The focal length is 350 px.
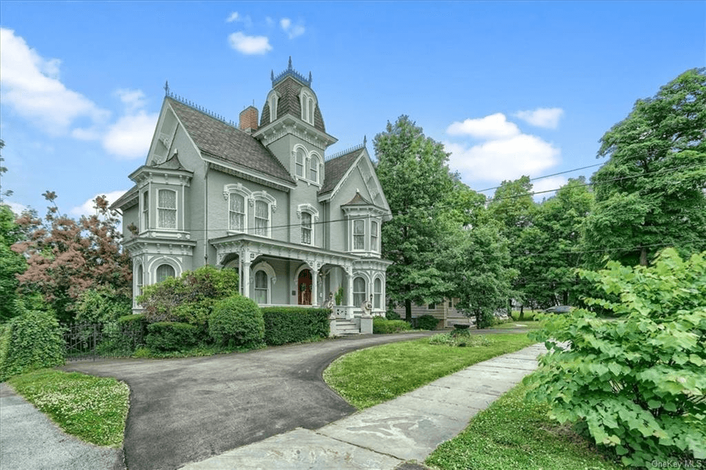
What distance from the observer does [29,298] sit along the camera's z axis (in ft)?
57.5

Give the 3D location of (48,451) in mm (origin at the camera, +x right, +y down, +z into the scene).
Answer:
(-4068, 2889, 4629)

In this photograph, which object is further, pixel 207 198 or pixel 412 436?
pixel 207 198

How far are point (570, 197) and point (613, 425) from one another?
39.3m

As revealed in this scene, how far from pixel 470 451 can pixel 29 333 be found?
40.3ft

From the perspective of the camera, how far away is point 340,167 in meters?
24.2

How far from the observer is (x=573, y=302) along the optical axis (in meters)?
37.3

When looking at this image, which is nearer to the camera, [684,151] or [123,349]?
[123,349]

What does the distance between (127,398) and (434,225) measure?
855 inches

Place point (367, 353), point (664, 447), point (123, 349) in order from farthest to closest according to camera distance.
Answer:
point (123, 349), point (367, 353), point (664, 447)

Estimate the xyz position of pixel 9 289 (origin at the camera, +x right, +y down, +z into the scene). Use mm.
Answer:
(-17378, 2777, 17547)

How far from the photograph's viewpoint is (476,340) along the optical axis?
13.4 metres

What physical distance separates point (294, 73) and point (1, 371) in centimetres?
2026

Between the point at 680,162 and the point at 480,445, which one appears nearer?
the point at 480,445

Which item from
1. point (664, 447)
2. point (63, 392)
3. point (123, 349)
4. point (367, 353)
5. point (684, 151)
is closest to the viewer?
point (664, 447)

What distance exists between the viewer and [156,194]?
16516mm

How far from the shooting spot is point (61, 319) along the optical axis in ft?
55.7

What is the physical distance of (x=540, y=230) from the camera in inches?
1438

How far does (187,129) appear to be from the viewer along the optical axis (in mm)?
17344

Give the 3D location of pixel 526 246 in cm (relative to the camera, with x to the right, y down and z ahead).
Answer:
(1835, 120, 3666)

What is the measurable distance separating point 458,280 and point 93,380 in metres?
21.0

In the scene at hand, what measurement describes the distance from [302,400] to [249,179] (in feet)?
45.8

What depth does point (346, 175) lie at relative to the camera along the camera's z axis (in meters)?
22.8
